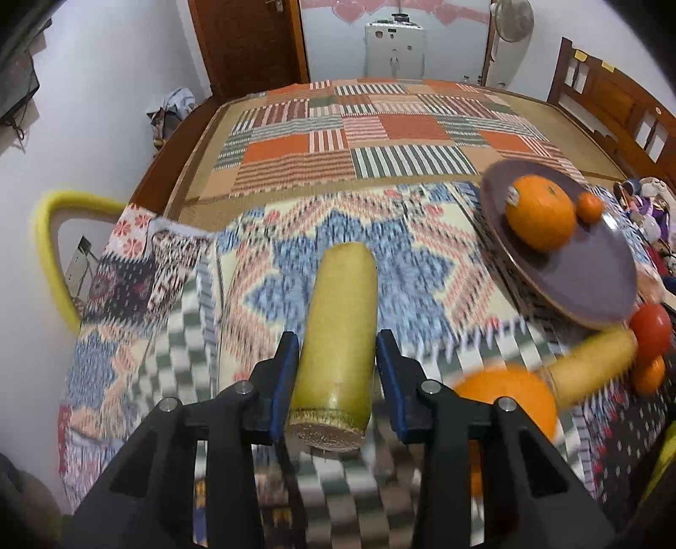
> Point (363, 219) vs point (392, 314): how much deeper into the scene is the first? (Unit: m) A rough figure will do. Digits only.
0.05
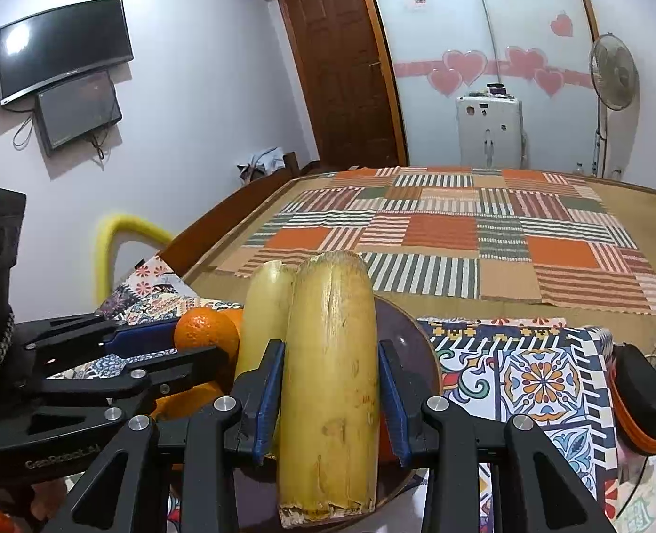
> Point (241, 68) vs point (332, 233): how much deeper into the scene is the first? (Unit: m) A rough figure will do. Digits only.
0.97
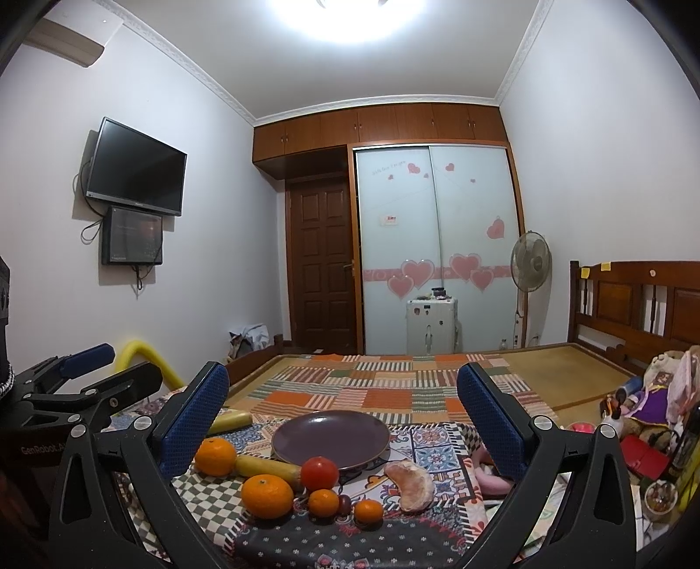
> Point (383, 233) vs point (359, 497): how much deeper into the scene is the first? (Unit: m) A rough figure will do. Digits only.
2.05
